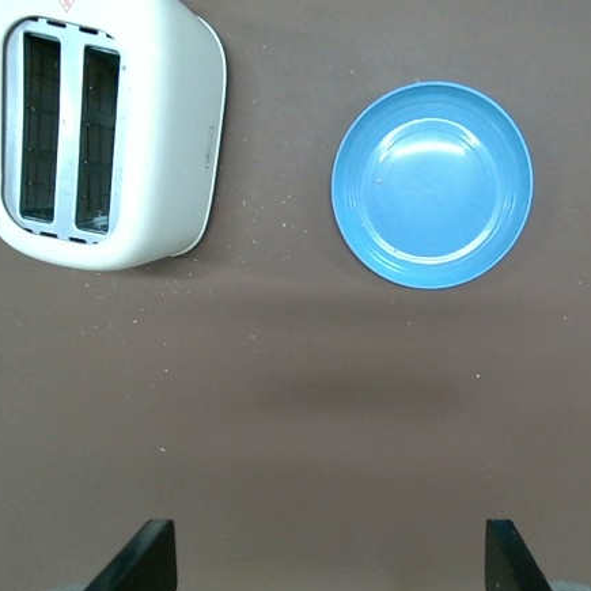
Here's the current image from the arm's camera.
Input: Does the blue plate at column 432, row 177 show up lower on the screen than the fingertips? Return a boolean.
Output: False.
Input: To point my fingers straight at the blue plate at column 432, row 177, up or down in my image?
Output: Up, in the camera frame.
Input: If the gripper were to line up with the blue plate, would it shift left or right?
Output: Easy: right.
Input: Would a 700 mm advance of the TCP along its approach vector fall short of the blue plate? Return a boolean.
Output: false
